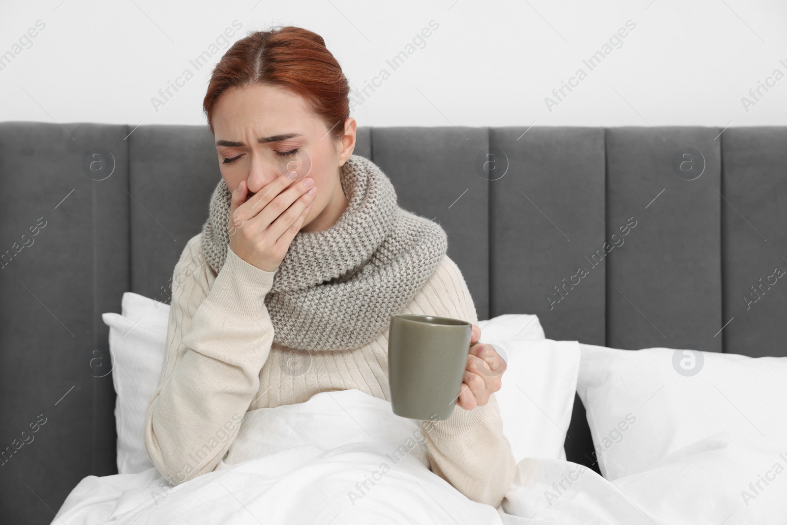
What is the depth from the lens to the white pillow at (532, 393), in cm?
121.1
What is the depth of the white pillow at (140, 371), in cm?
123.8
